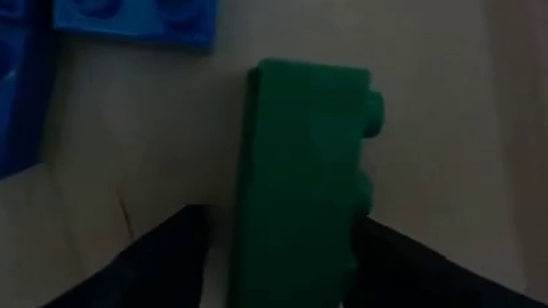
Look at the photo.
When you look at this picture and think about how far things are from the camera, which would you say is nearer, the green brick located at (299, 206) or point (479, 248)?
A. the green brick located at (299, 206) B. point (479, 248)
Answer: A.
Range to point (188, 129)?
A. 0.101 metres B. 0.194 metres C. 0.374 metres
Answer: A.
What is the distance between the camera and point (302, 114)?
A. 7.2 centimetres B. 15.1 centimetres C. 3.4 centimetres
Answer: A.
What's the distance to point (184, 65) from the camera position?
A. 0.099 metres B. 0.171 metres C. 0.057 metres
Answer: A.
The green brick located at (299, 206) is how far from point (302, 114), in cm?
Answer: 1.5 centimetres
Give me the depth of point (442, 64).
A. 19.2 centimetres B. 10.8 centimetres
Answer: B.
